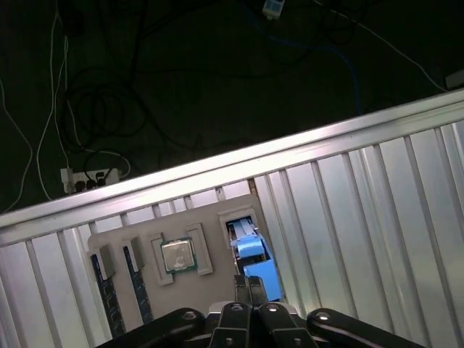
Query: What distance separates the grey holder tray from the camera (mm)? No need to be exact.
Result: 339 millimeters
Query: i wonder if the processor chip is wider than 10 millimeters
Result: Yes
Query: Find the depth of the processor chip. [mm] No need to be exact.
Result: 325 millimeters
